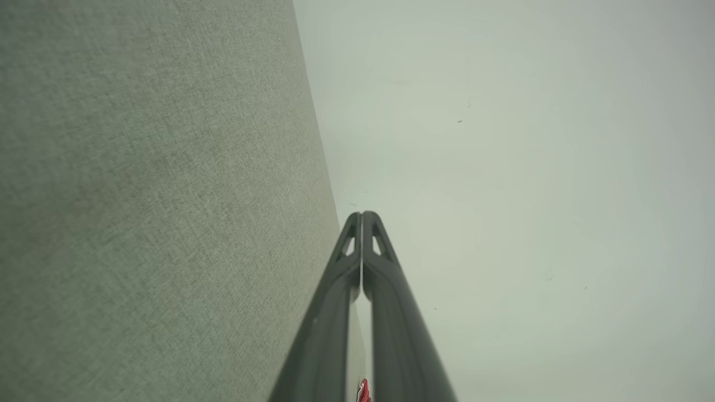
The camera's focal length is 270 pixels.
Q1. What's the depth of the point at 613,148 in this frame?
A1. About 17.6 inches.

